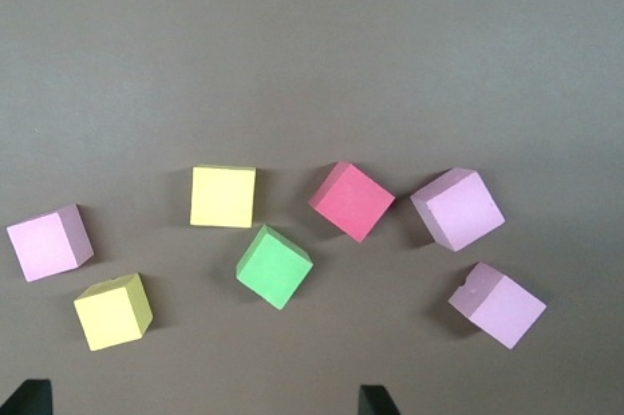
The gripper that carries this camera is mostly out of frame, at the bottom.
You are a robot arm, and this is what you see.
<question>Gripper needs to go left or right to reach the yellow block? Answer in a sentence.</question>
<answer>In this image, the yellow block sits on the gripper's left.</answer>
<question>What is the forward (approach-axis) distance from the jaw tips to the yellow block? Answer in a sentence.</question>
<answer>Looking down the gripper's axis, the fingertips are behind the yellow block by 388 mm.</answer>
